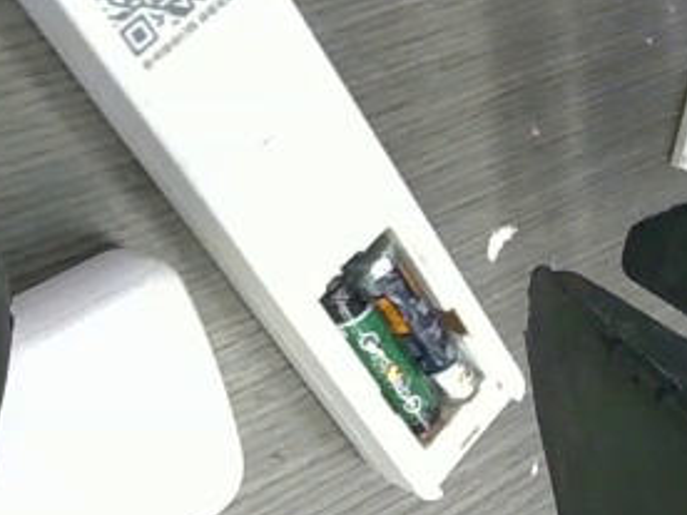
Camera distance of the spot at pixel 60,354 in inches? Reply in plain English.
=> Depth: 7.0 inches.
What's the depth of the spot at pixel 596,439 in this frame in inches? Reply in plain English.
=> 4.8 inches from the camera.
Give the depth of the spot at pixel 172,51 relative to the camera. Report lengths in inches. Reply in plain English.
=> Maybe 6.9 inches.
What's the range from the camera to the spot at pixel 538,461 in inches? Reply in plain English.
=> Maybe 11.1 inches.
